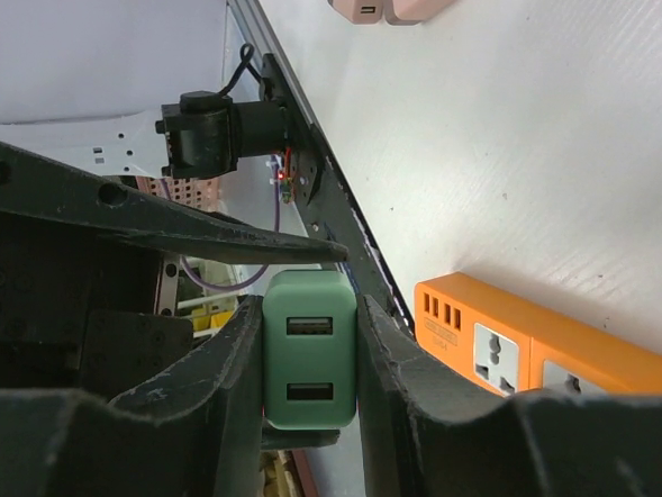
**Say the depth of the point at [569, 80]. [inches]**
Around 9.0 inches.

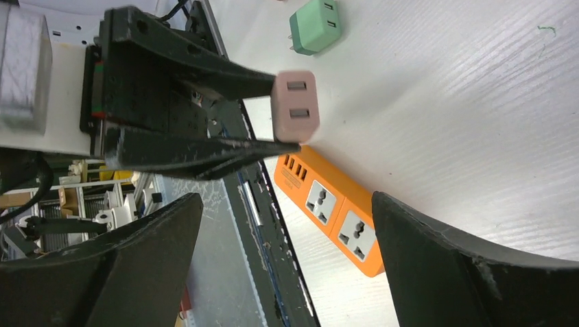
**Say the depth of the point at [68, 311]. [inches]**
Around 2.4 inches.

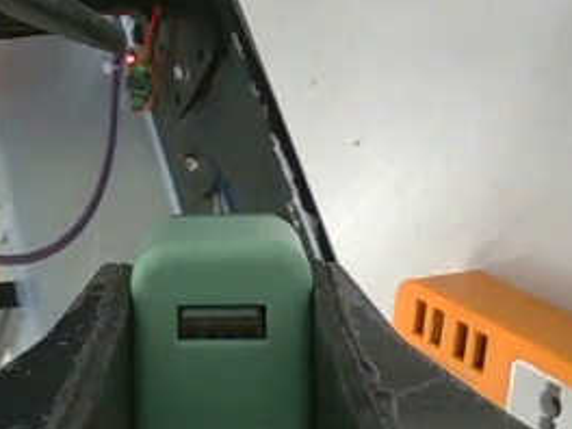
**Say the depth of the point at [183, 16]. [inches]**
Around 21.5 inches.

